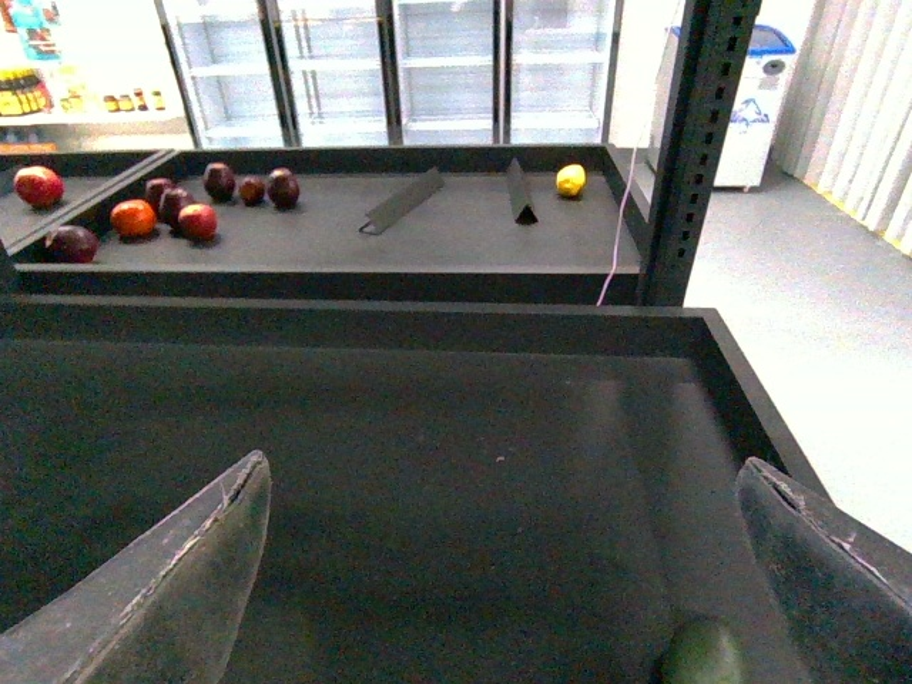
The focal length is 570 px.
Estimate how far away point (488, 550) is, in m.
0.551
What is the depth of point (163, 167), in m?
1.481
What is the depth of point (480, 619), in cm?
49.2
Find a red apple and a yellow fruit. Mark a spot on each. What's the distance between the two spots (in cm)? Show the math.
Red apple: pixel (197, 220), depth ≈ 119.6 cm
Yellow fruit: pixel (572, 177), depth ≈ 131.9 cm
Offset across the image ≈ 82.8 cm
Depth offset = 131.9 - 119.6 = 12.3 cm
Distance = sqrt(offset across the image^2 + depth offset^2) = sqrt(82.8^2 + 12.3^2) = 83.7 cm
